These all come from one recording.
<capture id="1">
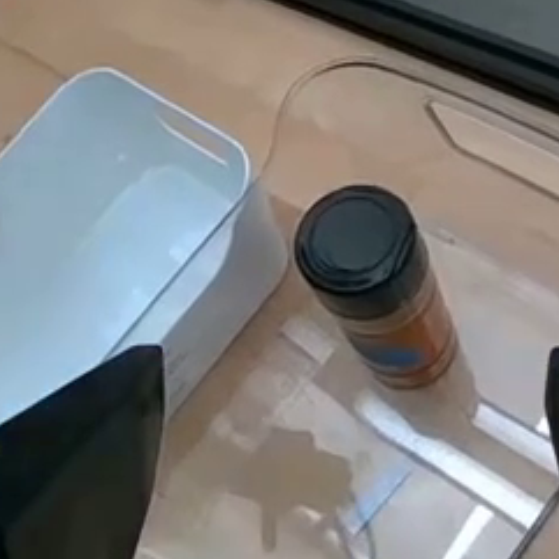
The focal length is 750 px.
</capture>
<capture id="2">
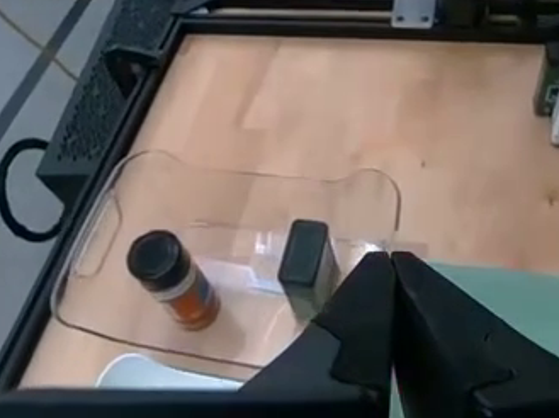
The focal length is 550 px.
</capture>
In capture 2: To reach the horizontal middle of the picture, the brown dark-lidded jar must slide right.
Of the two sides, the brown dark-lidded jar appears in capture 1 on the right.
